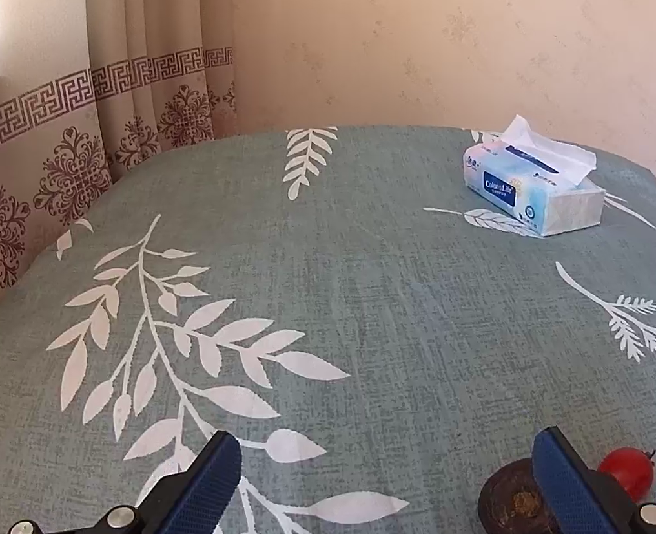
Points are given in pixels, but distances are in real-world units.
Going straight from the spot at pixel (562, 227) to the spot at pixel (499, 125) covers 88.6 centimetres.
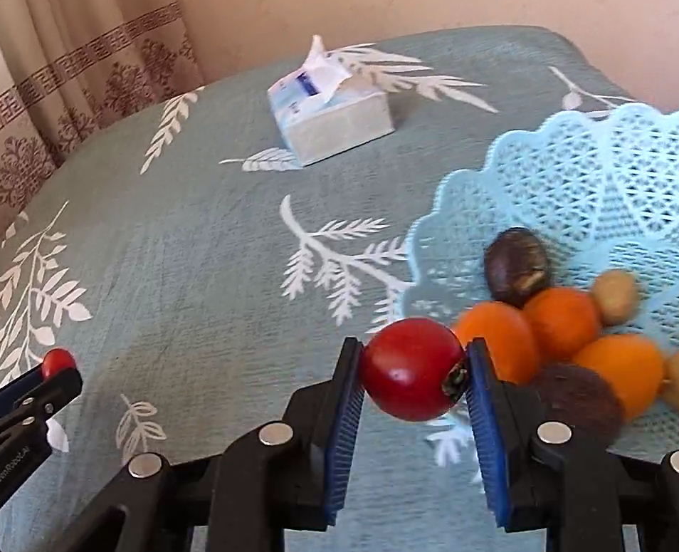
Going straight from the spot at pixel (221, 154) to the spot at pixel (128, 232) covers 13.1 centimetres.
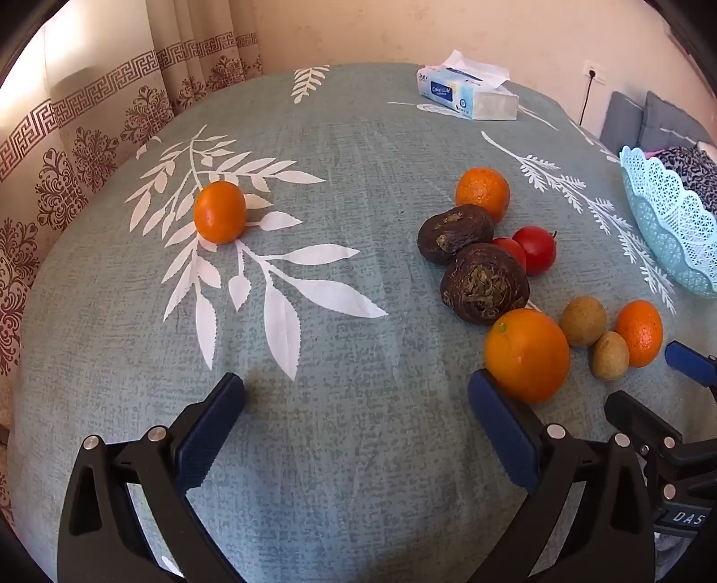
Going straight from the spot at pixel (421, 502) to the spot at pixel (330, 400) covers 5.6 centimetres.
